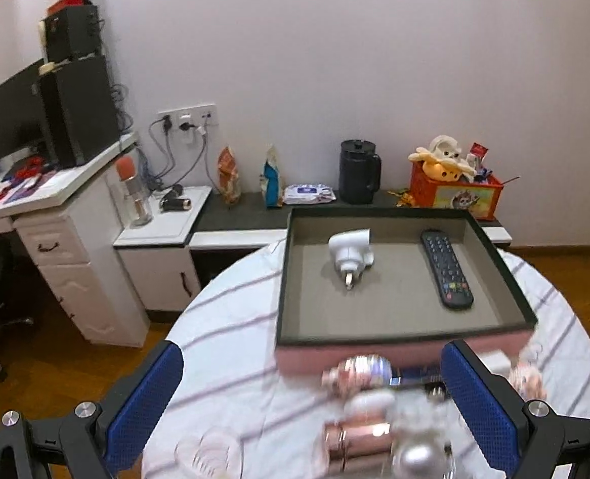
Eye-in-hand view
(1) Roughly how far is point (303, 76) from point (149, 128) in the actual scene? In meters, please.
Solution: 0.657
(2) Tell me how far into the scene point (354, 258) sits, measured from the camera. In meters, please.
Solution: 0.384
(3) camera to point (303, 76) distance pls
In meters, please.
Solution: 1.037
